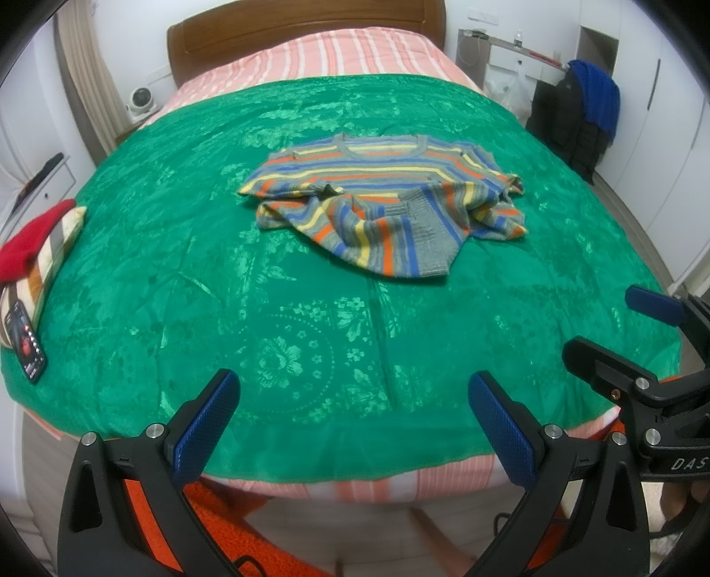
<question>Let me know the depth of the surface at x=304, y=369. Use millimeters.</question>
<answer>248</answer>
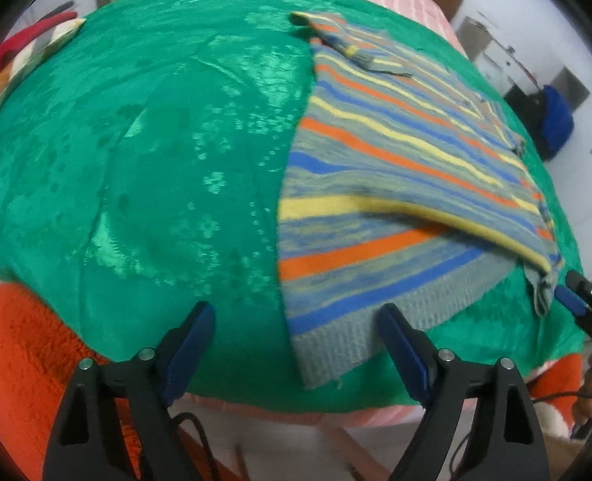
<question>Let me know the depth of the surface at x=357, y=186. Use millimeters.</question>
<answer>118</answer>
